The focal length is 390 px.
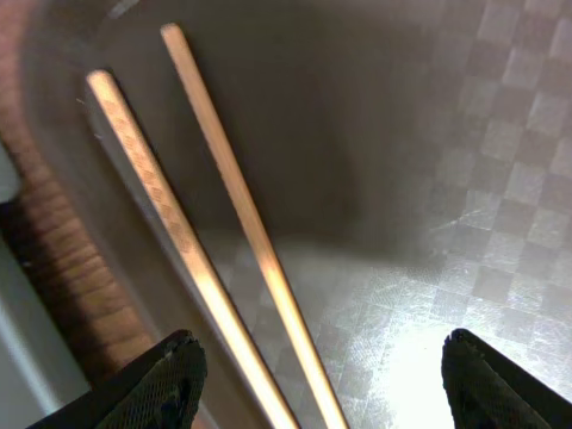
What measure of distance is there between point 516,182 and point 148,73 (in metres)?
0.136

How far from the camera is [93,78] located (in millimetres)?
146

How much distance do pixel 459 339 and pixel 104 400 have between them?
0.236ft

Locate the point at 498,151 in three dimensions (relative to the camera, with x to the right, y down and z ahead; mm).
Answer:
(73, -22, 127)

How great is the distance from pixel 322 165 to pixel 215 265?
54 mm

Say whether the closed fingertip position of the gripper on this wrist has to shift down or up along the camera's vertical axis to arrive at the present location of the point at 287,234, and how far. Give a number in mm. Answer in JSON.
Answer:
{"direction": "up", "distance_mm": 27}

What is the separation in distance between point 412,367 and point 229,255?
80mm

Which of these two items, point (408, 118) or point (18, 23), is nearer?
point (408, 118)

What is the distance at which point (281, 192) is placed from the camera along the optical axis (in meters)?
0.141

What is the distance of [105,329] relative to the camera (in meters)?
0.155

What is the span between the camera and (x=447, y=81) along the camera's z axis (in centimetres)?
12.8

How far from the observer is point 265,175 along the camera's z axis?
14.2cm

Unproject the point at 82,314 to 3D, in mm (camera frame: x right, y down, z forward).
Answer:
(-79, 39, 156)

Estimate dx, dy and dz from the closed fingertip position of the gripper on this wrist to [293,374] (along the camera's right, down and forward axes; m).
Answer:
(-0.004, 0.027, 0.051)

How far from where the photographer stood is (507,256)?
5.13 inches

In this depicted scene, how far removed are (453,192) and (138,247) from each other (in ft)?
0.383

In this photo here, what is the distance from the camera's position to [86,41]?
0.481 feet

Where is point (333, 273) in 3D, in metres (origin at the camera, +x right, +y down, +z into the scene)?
(0.017, 0.022, 0.140)

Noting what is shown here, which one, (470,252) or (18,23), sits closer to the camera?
(470,252)

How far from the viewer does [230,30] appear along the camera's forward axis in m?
0.138

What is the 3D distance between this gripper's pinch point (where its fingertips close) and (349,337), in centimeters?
5.1

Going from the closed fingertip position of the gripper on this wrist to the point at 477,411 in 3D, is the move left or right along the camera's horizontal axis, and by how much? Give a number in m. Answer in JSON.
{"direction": "right", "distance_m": 0.029}

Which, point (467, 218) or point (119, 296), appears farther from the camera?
point (119, 296)

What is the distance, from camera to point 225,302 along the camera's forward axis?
0.145 m

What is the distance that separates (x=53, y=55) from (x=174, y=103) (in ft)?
0.163
